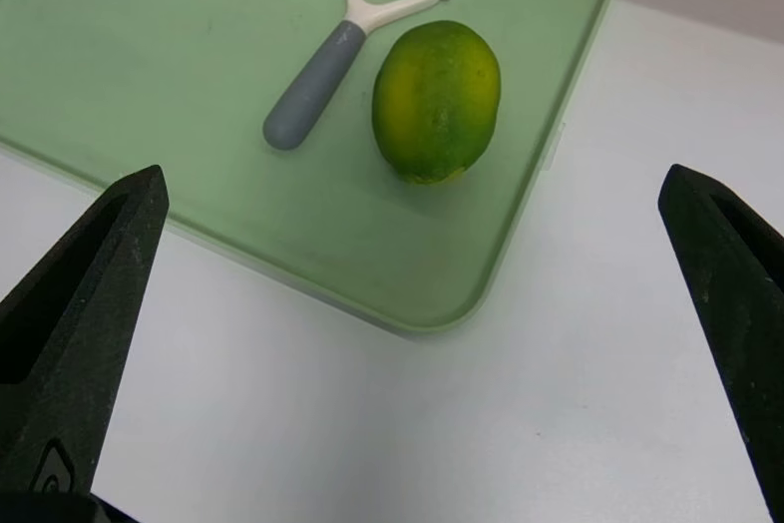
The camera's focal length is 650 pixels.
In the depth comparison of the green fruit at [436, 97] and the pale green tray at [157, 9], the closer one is the green fruit.
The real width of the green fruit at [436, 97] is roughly 60 mm.
